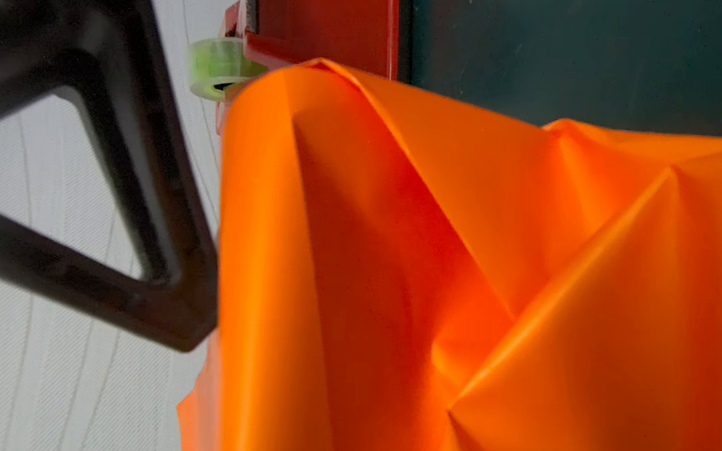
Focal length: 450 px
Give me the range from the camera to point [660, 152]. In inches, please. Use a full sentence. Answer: Point [660, 152] sits 3.2in from the camera.
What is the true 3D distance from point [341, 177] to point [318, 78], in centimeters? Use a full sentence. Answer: The distance separating point [341, 177] and point [318, 78] is roughly 1.8cm.
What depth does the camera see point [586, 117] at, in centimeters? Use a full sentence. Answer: Point [586, 117] lies at roughly 10.5cm from the camera.
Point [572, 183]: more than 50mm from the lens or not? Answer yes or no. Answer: Yes
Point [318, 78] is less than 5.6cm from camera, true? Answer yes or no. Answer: No
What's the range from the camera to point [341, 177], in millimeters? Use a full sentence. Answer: The camera sees point [341, 177] at a depth of 86mm.
